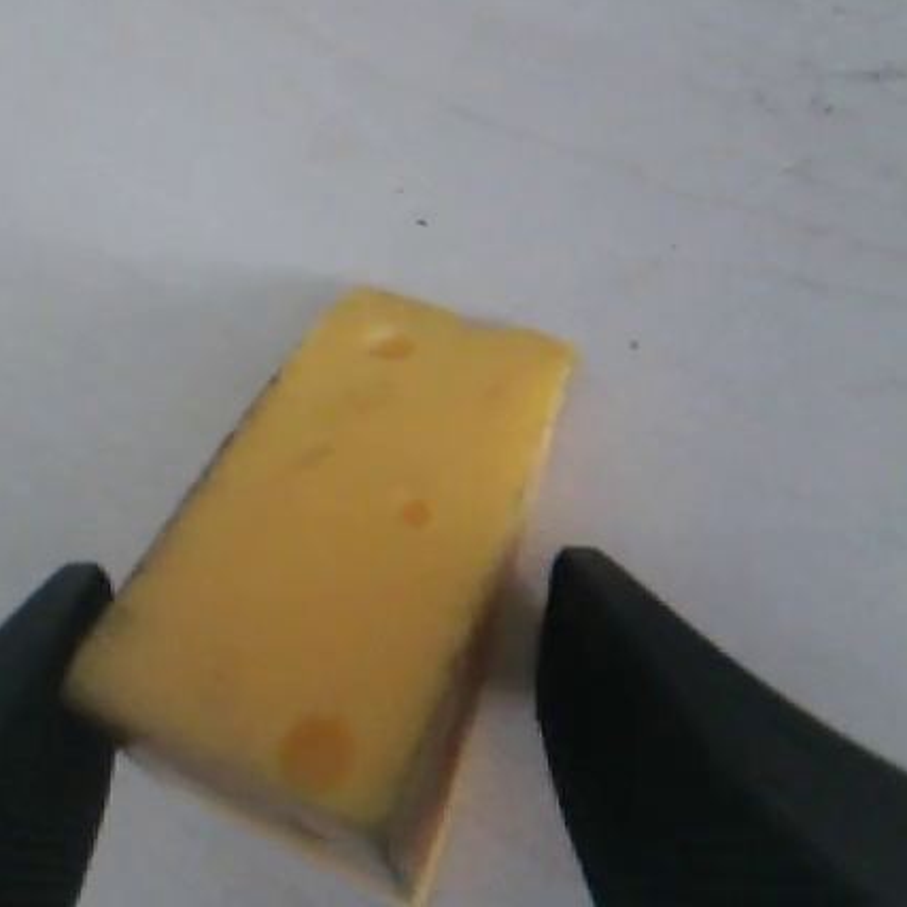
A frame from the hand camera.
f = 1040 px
1. What is the lateral distance, with direction, from the gripper tips to the yellow sponge seen at <338, 570>?
right 1 mm
2. Looking at the wrist camera feed, what's the up/down separation between the yellow sponge seen at <338, 570> and the gripper's pointing line?
up 17 mm
